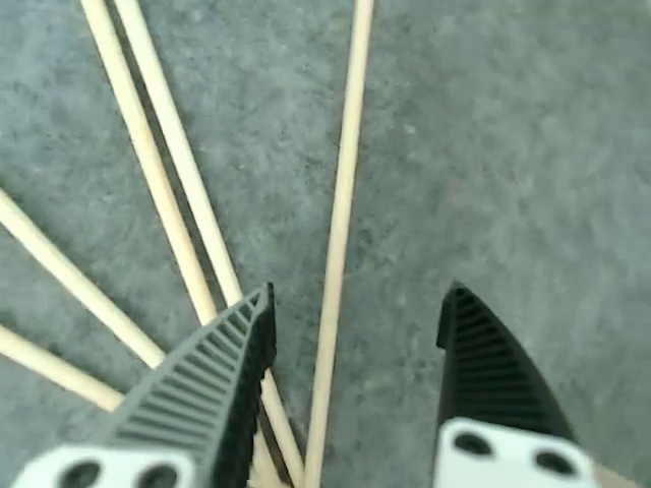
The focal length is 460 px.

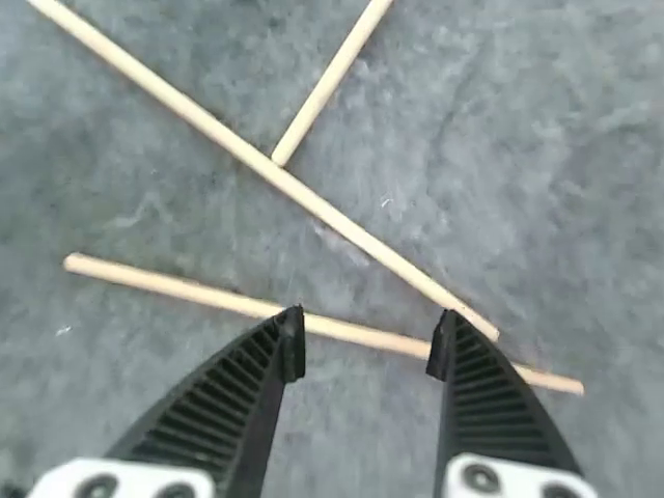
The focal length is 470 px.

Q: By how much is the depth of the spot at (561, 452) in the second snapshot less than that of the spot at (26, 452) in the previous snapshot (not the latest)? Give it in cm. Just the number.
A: 4.9
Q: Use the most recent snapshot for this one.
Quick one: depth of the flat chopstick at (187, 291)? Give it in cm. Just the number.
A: 16.8
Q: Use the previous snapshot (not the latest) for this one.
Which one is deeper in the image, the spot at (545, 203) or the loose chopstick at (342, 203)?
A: spot at (545, 203)
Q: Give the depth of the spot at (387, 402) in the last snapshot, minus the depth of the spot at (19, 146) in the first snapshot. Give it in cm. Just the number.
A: 6.0
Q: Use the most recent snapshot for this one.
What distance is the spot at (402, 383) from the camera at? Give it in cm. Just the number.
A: 18.2
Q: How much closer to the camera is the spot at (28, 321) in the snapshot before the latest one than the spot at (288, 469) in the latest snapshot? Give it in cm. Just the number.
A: 5.8
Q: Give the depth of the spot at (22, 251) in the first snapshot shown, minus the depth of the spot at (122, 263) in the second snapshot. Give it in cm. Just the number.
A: -4.3
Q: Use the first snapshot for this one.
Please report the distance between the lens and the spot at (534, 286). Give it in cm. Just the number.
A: 18.9
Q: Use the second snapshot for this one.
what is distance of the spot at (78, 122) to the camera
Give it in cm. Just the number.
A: 15.9
